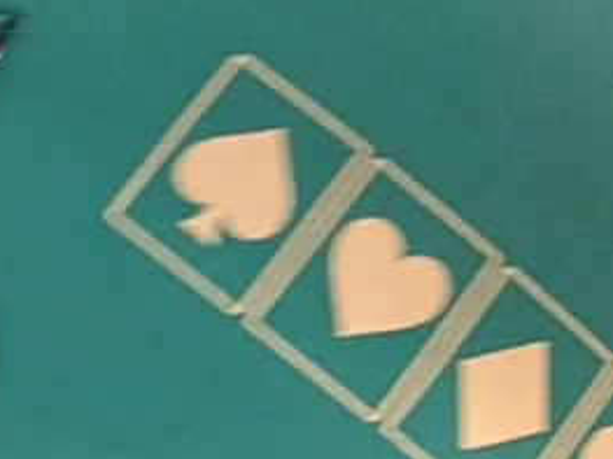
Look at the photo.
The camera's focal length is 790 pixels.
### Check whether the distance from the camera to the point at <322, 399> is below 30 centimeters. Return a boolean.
true

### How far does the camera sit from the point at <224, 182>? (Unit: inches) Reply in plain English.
In camera coordinates, the point at <224, 182> has a depth of 8.0 inches.

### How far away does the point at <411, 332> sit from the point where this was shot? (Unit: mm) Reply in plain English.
Looking through the camera, the point at <411, 332> is about 204 millimeters away.

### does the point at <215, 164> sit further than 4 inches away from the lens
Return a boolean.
true

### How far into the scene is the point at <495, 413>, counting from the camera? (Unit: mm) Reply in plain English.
The point at <495, 413> lies at roughly 204 millimeters from the camera.

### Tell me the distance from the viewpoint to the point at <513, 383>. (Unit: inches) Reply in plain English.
The camera sees the point at <513, 383> at a depth of 8.1 inches.

